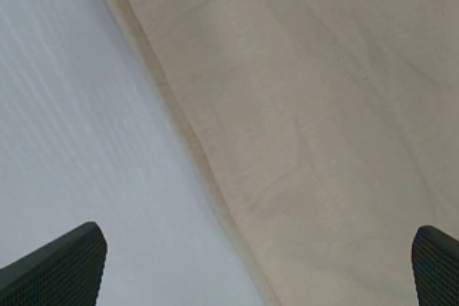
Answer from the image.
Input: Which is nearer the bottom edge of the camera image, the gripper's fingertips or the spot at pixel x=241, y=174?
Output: the gripper's fingertips
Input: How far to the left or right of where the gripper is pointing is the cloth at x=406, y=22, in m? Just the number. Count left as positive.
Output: -0.056
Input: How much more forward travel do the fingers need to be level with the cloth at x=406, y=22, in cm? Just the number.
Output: 10.1
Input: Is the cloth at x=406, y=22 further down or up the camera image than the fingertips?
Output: up
